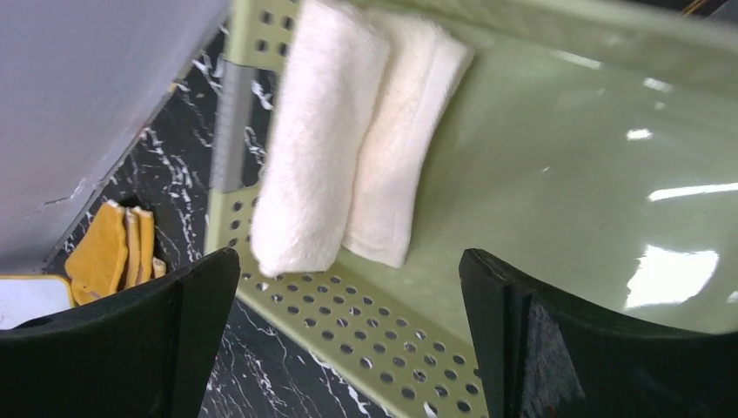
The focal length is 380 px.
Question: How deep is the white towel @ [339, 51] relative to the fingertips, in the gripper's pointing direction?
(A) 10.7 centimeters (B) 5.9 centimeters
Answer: (A) 10.7 centimeters

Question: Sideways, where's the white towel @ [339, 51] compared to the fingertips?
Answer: left: 0.5 centimeters

